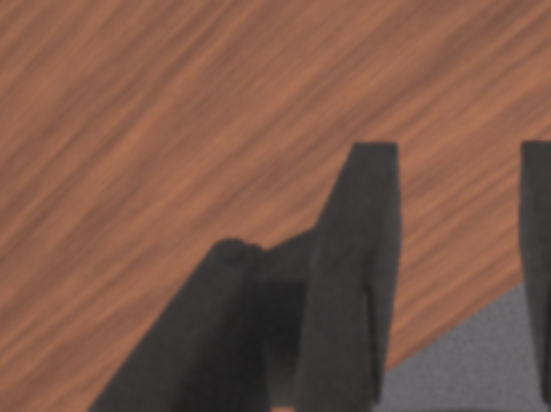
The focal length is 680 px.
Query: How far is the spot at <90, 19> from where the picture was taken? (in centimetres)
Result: I'd say 26.5 cm.
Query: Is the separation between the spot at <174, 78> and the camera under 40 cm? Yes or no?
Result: yes
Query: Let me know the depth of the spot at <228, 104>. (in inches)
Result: I'd say 10.6 in.
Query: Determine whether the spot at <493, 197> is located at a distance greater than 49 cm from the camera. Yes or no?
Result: no
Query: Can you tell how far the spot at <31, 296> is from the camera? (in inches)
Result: Estimated at 13.5 in.
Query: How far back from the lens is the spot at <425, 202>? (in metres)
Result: Roughly 0.268 m from the viewpoint.
